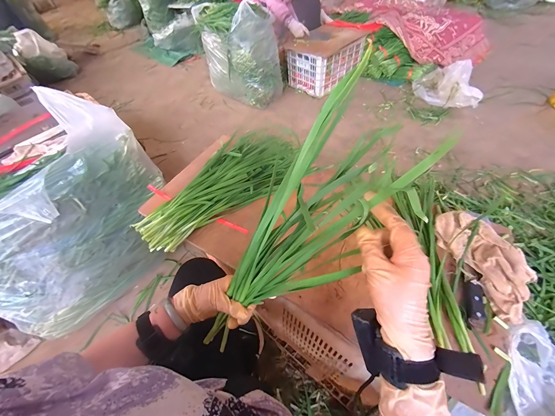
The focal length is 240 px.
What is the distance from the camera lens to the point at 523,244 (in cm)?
89.0

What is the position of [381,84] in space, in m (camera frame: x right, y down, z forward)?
(0.782, -0.931, 1.821)

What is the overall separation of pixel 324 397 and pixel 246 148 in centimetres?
78.2

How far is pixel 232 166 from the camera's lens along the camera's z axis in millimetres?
700

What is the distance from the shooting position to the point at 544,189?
3.722 feet

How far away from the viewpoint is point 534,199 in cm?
109.7

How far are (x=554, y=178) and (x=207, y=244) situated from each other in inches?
64.55

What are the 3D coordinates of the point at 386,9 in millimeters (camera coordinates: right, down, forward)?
(894, -1633, 1995)

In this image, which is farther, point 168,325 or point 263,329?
point 263,329

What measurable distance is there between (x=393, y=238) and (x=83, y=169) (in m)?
0.813

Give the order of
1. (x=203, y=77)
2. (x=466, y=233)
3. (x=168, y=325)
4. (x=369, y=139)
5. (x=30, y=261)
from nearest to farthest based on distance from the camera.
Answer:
(x=168, y=325)
(x=466, y=233)
(x=30, y=261)
(x=369, y=139)
(x=203, y=77)

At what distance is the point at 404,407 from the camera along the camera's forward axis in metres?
0.234

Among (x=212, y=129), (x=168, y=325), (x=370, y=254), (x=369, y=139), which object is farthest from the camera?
(x=212, y=129)

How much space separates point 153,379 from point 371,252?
0.279 m

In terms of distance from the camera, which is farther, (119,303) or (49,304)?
(119,303)

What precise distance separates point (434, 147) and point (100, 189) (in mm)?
1617

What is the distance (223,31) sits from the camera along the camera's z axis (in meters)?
1.471

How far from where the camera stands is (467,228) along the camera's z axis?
1.795 feet

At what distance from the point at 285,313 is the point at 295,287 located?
0.747ft

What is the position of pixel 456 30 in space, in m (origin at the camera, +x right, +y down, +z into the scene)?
(1.419, -1.410, 1.925)

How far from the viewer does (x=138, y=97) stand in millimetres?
1994

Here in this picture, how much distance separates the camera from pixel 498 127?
4.748 ft

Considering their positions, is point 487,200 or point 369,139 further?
point 369,139
